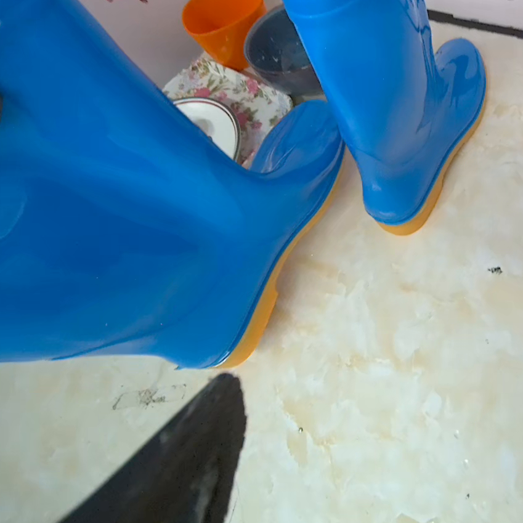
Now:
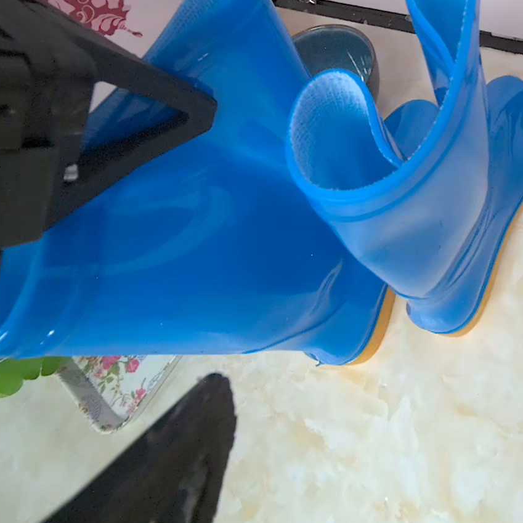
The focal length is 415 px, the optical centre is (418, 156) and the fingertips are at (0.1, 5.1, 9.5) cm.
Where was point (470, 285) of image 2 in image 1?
[415, 182]
